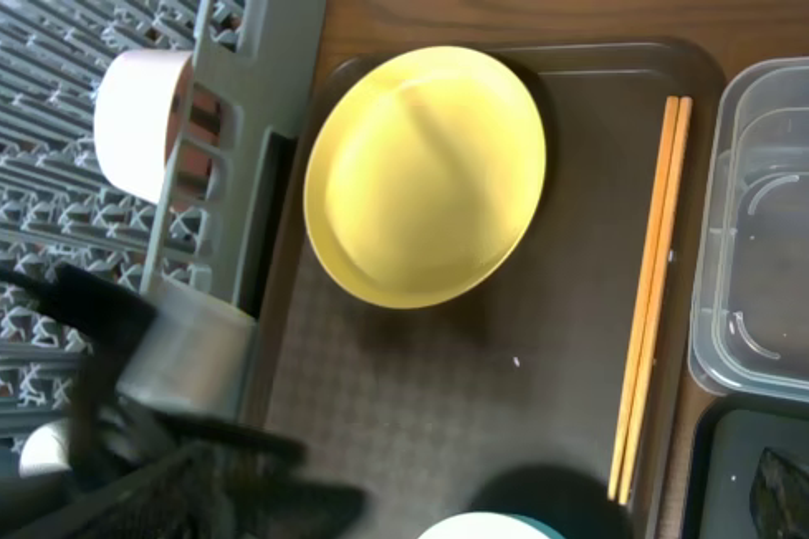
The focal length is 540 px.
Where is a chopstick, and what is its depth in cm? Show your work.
Location: (677, 108)
Edges: (618, 499), (680, 99)
Apparent size = √((680 − 618)² + (499 − 99)²) = 405 px
True size ≈ 23.7 cm
Depth = focal length × true size / apparent size = 540 × 23.7 / 405 = 31.6 cm
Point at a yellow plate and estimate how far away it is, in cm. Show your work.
Location: (424, 181)
Edges: (329, 272), (520, 82)
Apparent size = √((520 − 329)² + (272 − 82)²) = 269 px
True size ≈ 18.5 cm
Depth = focal length × true size / apparent size = 540 × 18.5 / 269 = 37.1 cm
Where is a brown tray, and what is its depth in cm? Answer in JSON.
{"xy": [397, 387], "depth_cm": 36.8}
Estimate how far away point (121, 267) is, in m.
0.475
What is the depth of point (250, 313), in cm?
40.9
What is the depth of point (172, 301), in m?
0.188
